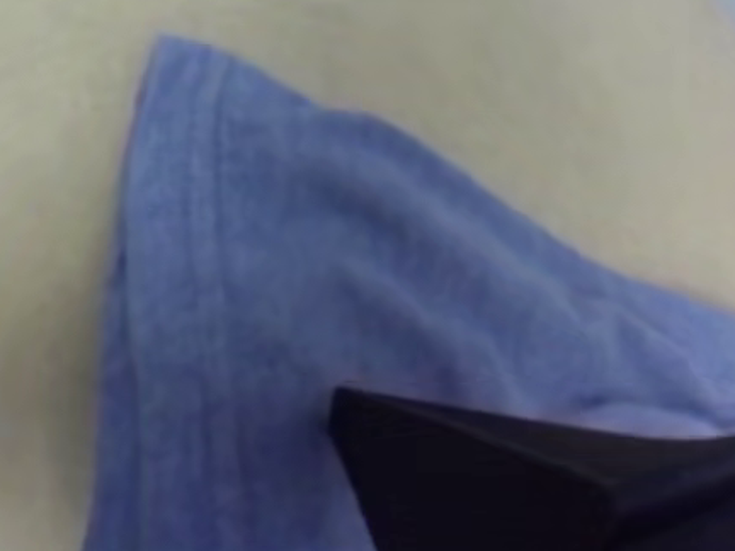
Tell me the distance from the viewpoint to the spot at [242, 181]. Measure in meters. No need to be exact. ~0.13 meters.
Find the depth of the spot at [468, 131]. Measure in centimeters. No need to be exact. ~20 centimeters.
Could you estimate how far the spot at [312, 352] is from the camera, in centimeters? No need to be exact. ~14 centimeters.
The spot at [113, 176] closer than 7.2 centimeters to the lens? No.
